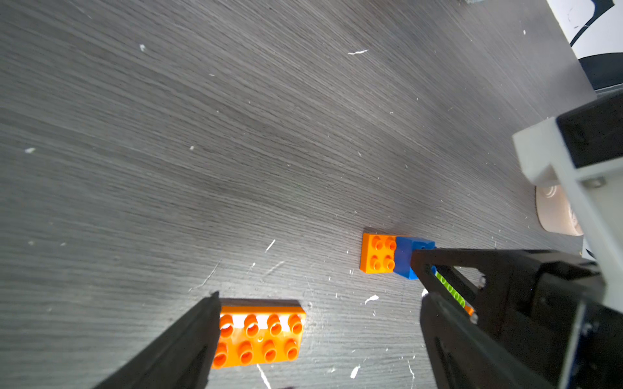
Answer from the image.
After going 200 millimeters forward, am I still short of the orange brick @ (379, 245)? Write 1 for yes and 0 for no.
0

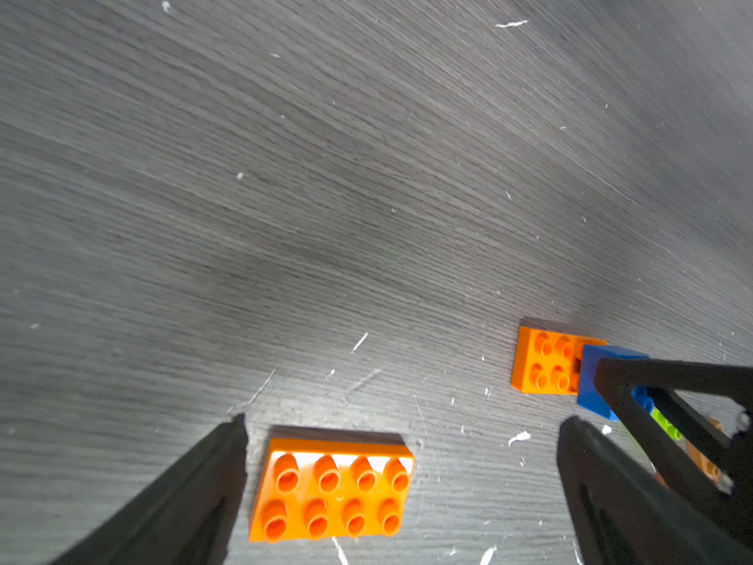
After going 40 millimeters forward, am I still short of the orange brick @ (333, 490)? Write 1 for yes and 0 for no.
0

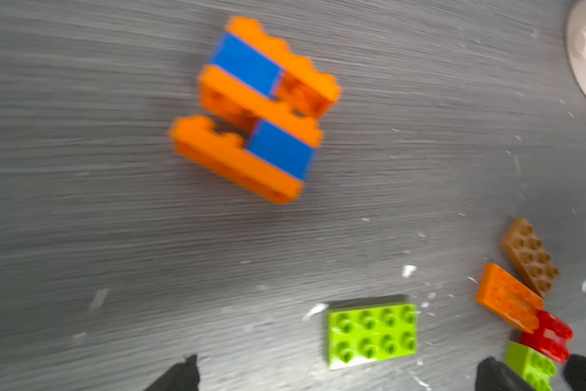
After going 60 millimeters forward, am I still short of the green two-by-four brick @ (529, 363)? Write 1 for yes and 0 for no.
1

